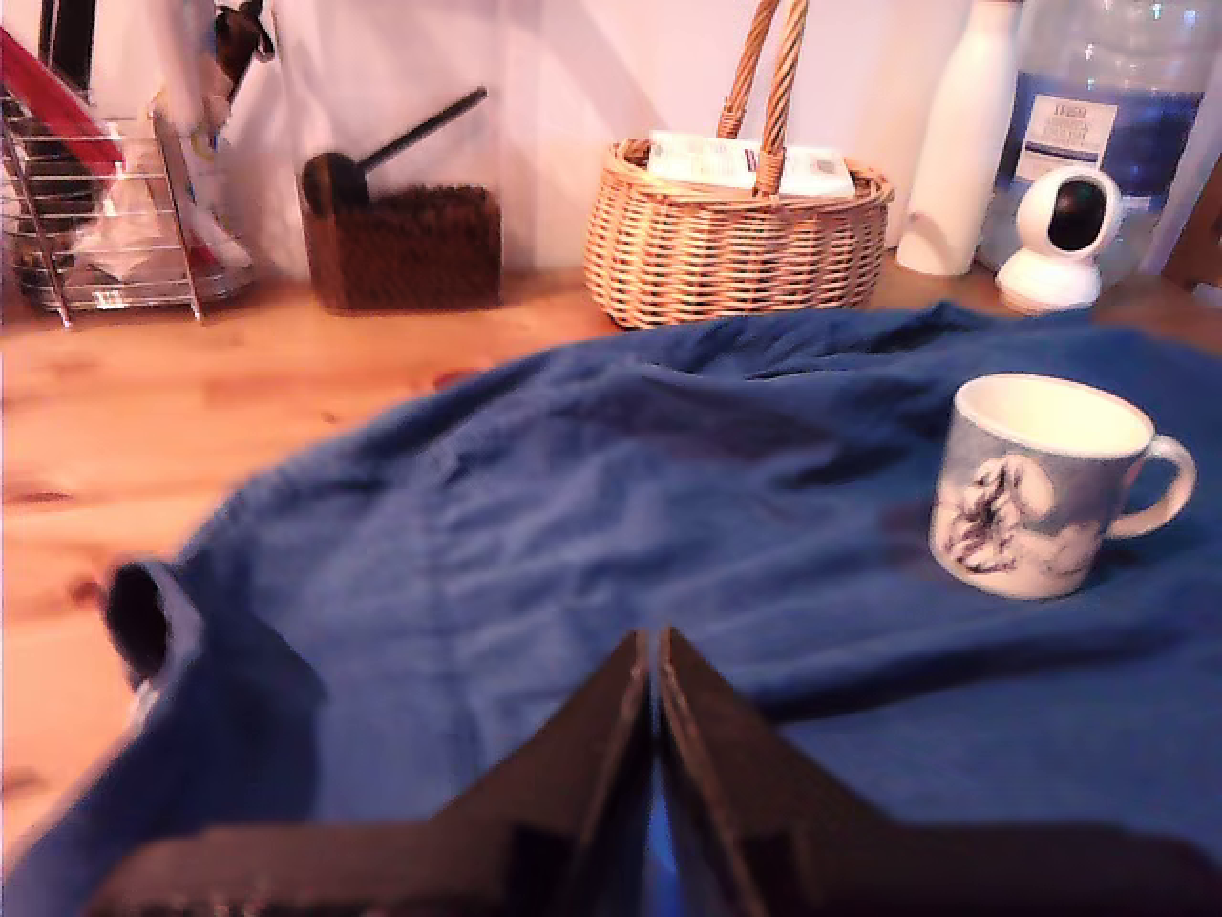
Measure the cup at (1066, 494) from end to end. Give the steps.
Physical size: about 11.1 cm
Opposite edges: (942, 469), (1172, 516)
Size in the image = sqrt((1172 - 942)^2 + (516 - 469)^2) = 235 px
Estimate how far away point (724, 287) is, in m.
0.592
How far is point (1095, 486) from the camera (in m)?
0.368
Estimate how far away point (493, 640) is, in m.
0.344
